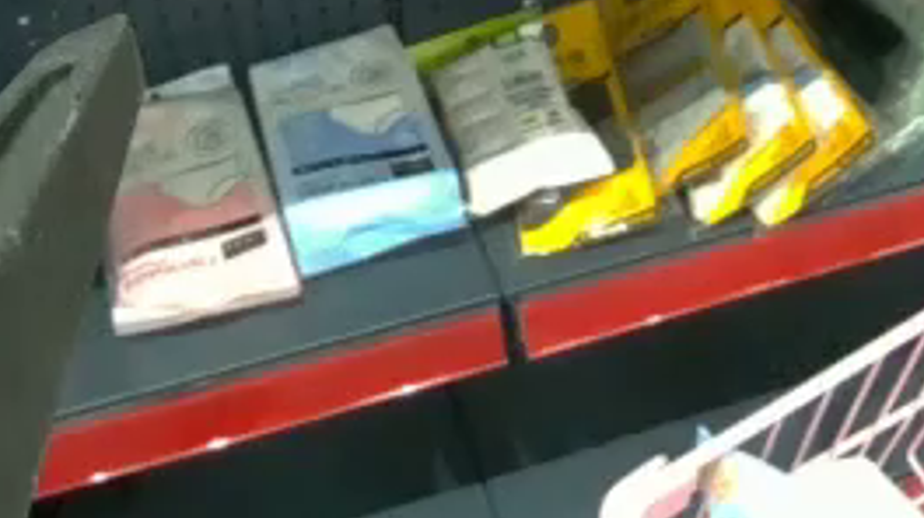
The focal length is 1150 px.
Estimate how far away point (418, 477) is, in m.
1.045
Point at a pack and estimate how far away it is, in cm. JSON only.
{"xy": [358, 152], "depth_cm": 78.3}
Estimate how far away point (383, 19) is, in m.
0.922
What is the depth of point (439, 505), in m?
1.049
